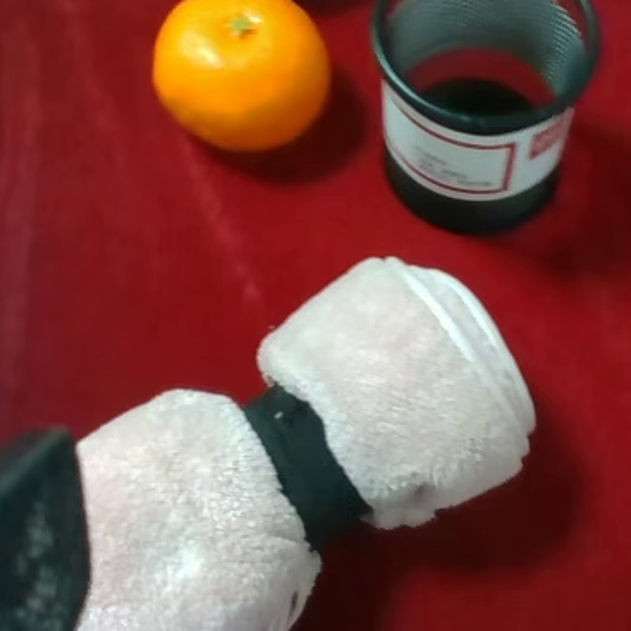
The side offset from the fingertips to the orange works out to 9.2 centimeters left.
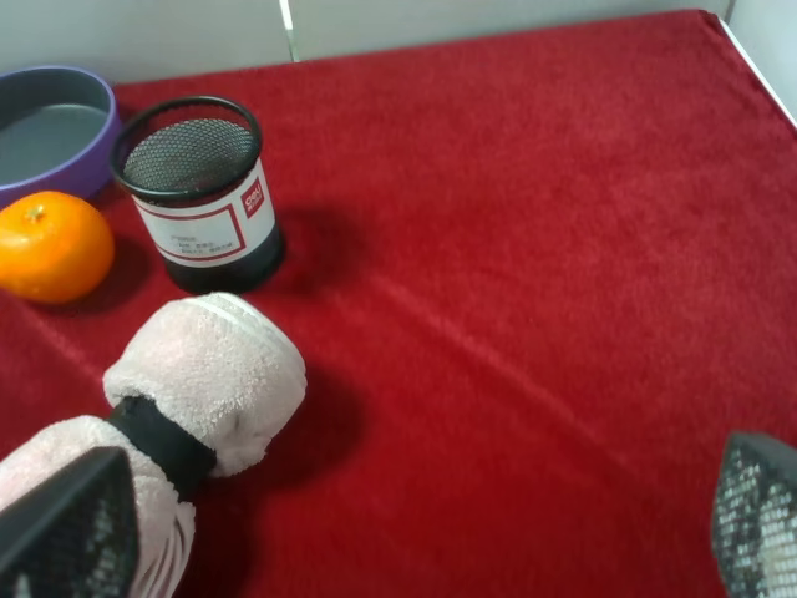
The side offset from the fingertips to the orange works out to 21.2 centimeters left.
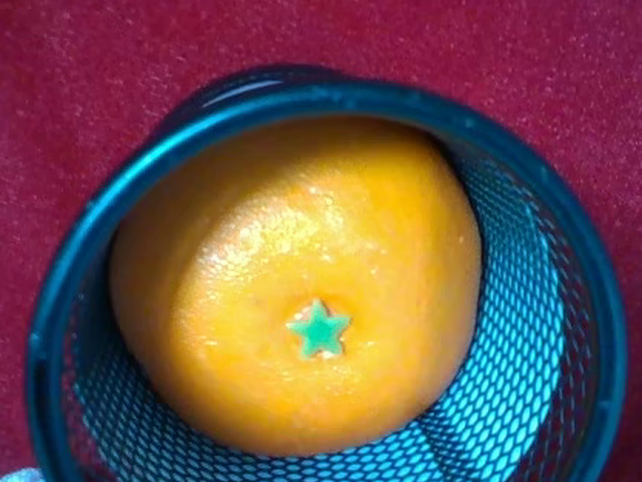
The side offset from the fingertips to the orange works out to 0.8 centimeters left.
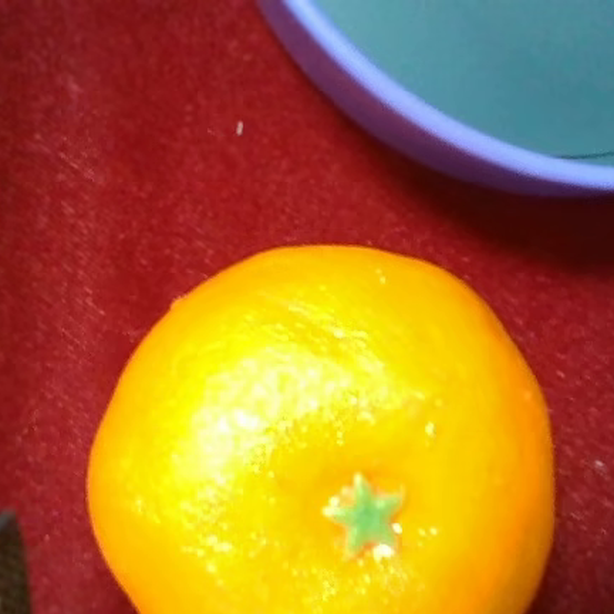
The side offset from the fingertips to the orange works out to 0.6 centimeters left.
